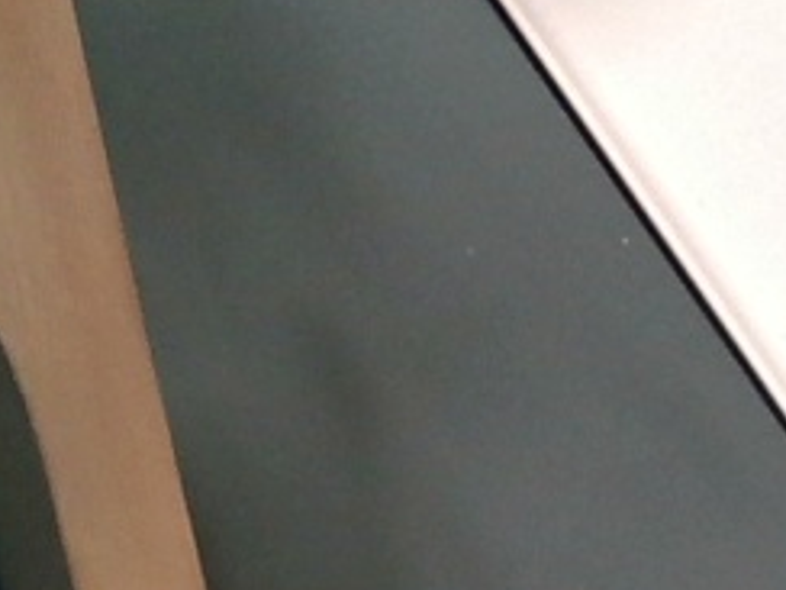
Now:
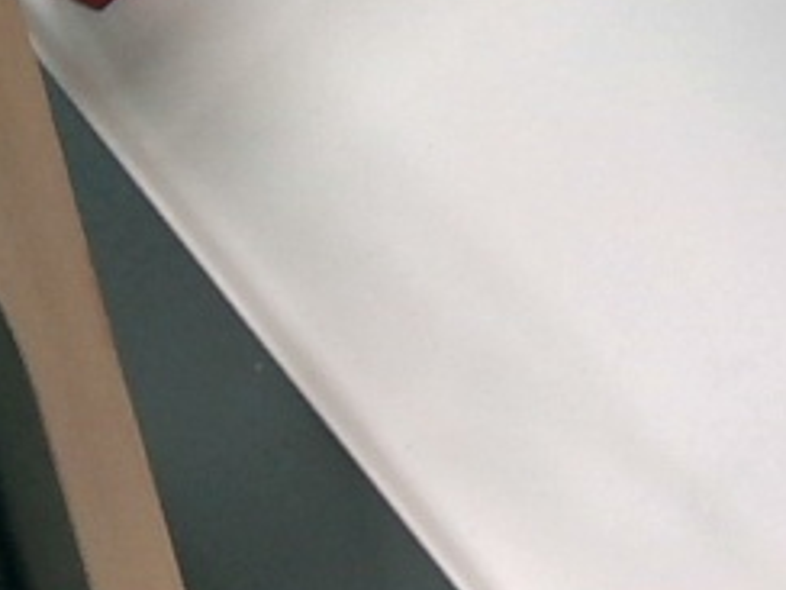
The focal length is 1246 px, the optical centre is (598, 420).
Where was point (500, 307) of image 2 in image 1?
out of view
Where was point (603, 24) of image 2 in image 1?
out of view
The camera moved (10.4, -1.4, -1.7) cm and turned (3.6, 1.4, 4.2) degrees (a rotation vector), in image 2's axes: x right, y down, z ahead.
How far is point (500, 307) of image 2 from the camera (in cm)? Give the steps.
Same point in image 1: out of view, so can't triangulate
Depth ≈ 38.0 cm
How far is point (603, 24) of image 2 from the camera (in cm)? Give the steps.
Same point in image 1: out of view, so can't triangulate
Depth ≈ 37.2 cm
